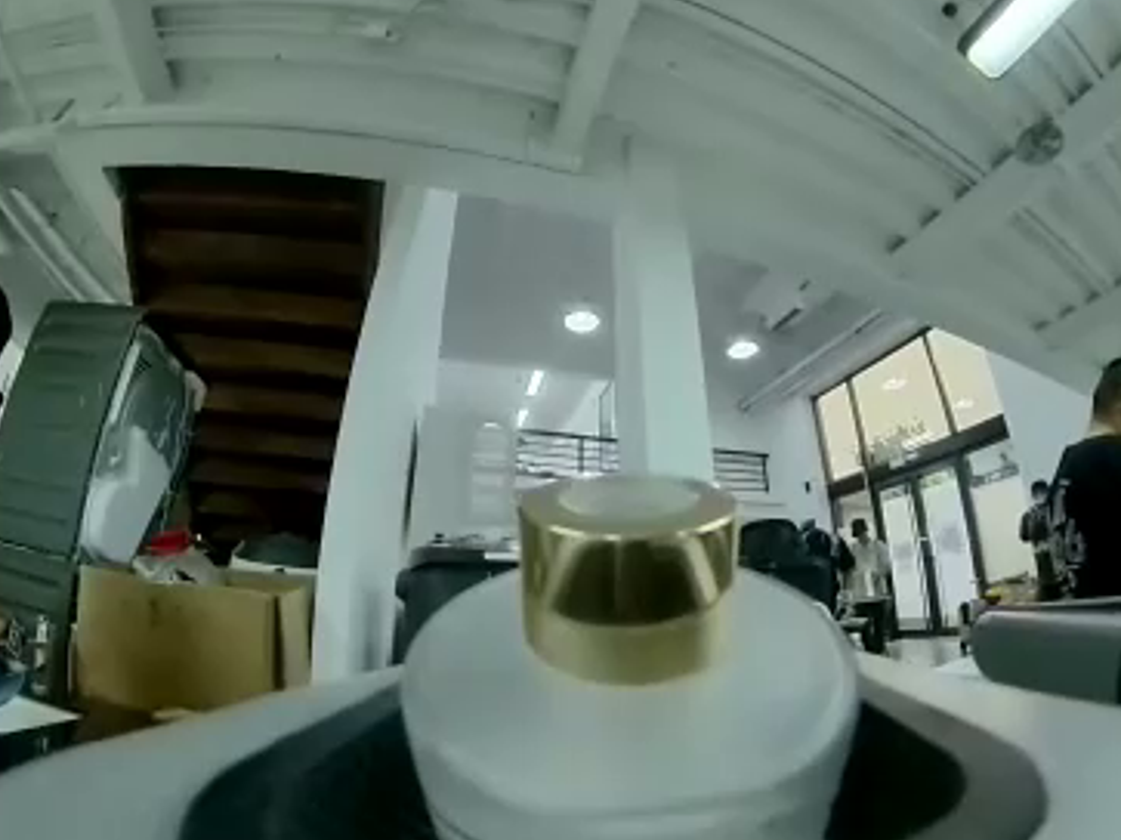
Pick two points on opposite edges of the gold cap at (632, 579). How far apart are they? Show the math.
Physical span ≈ 3.4 cm
Opposite edges: (520, 579), (733, 579)
Span in the image = 733 − 520 = 213 px
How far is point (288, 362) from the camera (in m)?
2.085
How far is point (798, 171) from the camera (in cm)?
183.1
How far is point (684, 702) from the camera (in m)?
0.069
